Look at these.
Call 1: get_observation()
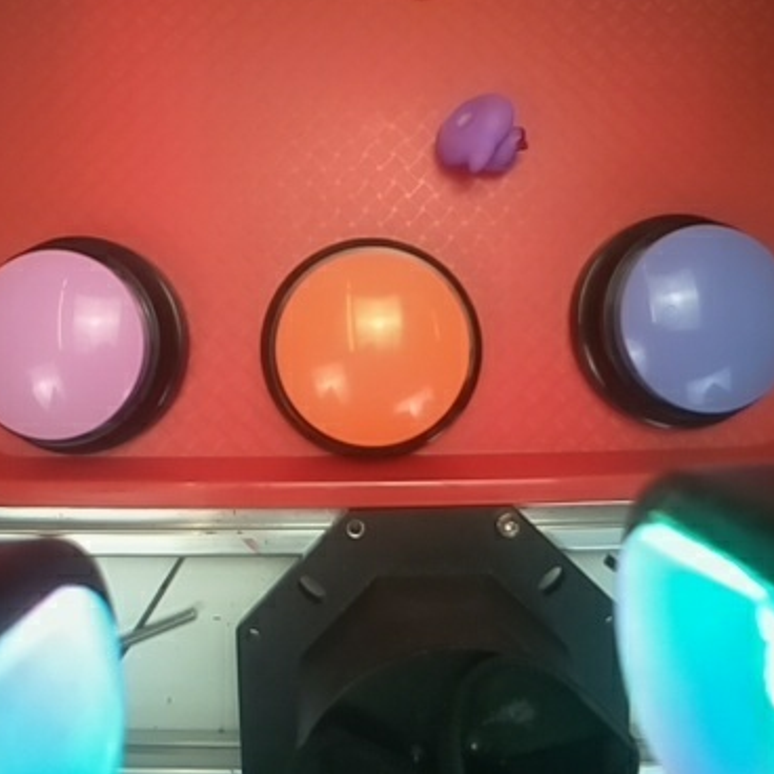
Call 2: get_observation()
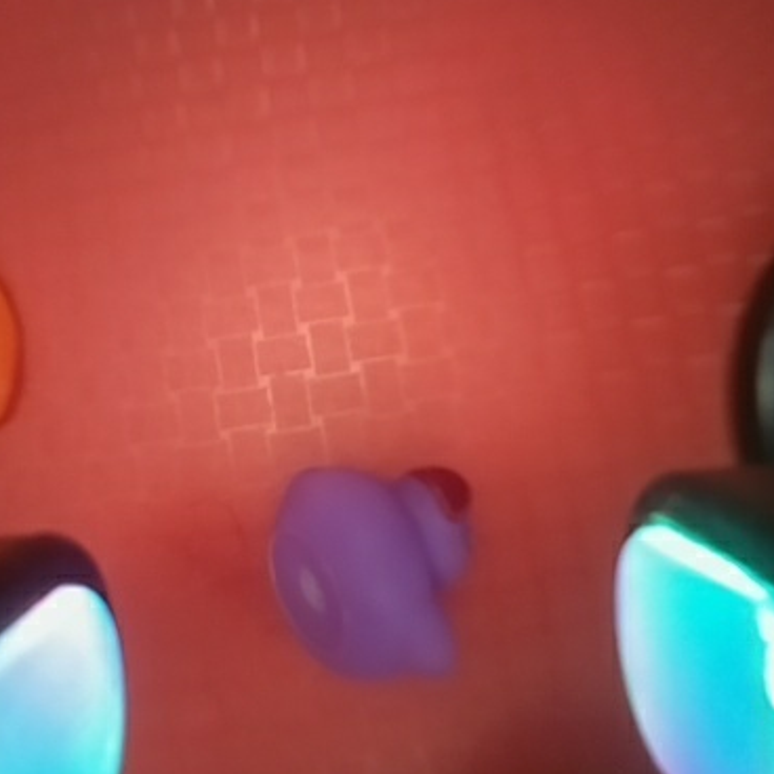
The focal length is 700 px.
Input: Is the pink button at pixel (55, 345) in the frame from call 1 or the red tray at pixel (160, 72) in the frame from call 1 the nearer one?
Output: the pink button
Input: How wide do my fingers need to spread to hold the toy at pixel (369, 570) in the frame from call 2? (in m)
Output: about 0.029 m
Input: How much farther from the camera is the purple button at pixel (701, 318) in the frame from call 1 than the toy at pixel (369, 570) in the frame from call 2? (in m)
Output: 0.159 m
